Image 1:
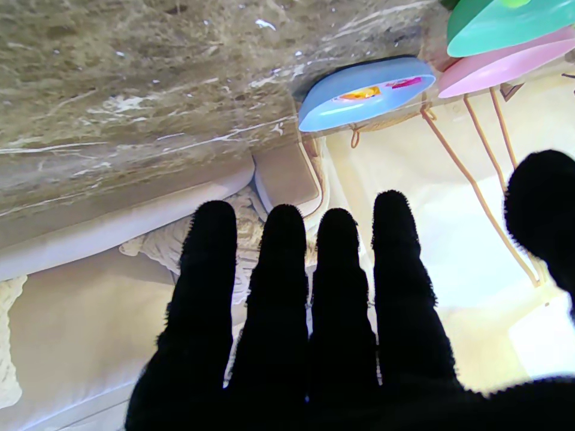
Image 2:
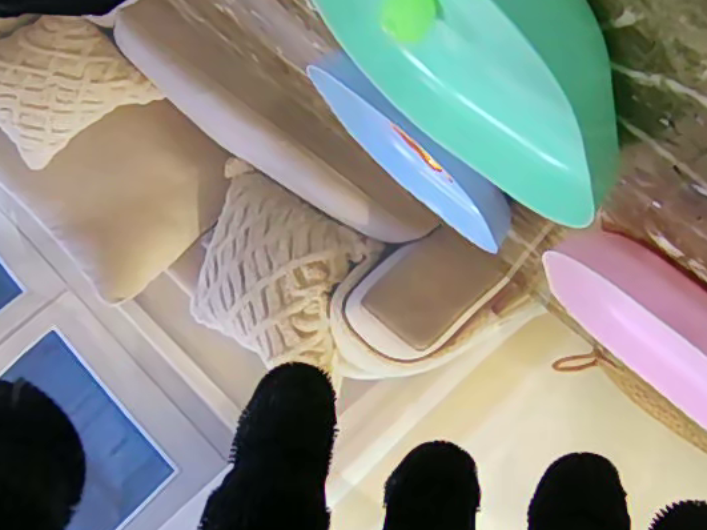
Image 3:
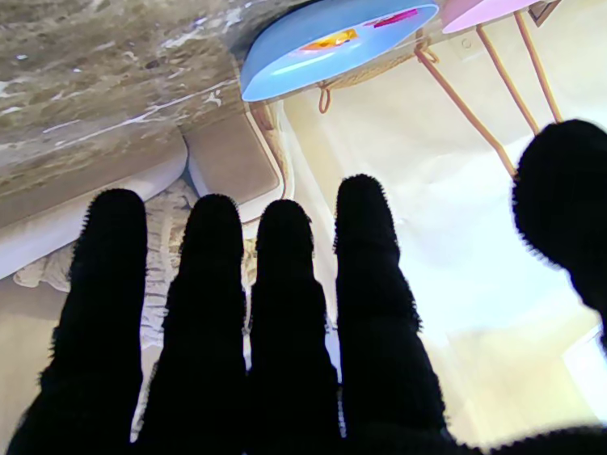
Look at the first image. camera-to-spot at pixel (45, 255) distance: 0.539 meters
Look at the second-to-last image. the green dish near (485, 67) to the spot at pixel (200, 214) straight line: 0.553 meters
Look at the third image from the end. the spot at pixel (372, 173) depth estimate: 0.635 meters
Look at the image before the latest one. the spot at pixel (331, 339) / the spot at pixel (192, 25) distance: 0.349 meters
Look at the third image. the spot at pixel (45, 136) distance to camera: 0.302 meters
